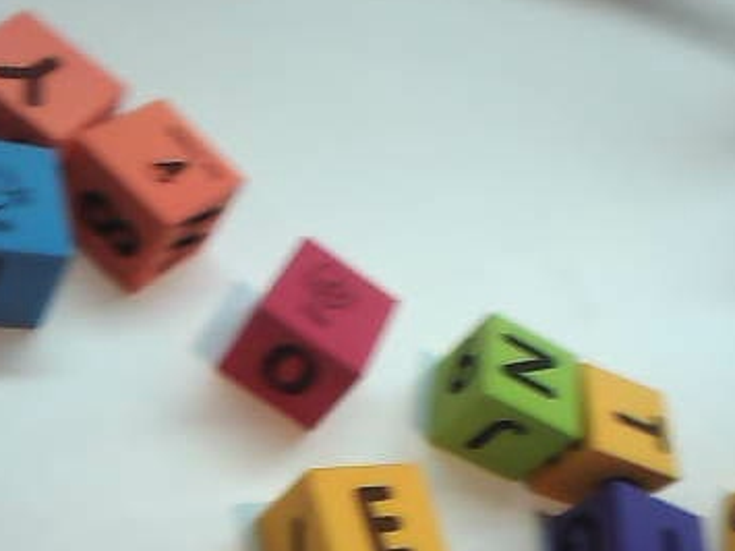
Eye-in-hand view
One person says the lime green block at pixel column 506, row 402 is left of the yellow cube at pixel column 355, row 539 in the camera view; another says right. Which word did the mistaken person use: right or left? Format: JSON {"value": "left"}
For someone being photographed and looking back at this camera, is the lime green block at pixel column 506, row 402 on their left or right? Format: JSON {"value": "left"}
